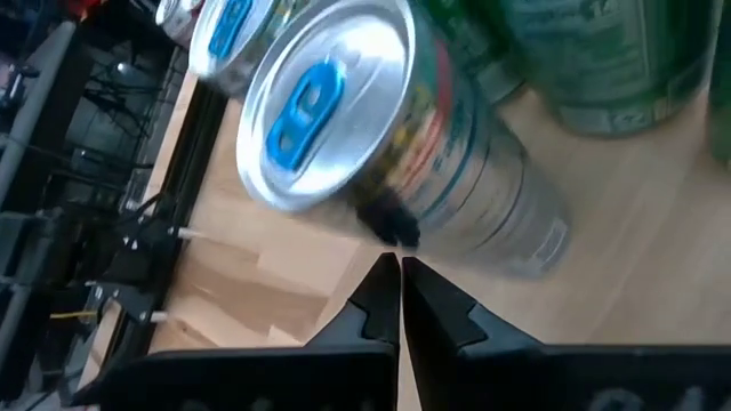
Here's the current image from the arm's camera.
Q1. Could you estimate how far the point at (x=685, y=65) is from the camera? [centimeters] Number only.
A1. 12.1

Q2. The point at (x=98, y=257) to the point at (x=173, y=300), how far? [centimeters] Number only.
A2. 9.7

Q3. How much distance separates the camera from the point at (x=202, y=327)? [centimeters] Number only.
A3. 40.6

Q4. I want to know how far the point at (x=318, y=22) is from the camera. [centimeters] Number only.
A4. 8.9

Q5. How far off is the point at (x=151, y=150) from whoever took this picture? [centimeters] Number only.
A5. 300.7

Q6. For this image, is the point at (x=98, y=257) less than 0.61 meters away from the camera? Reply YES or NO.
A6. YES

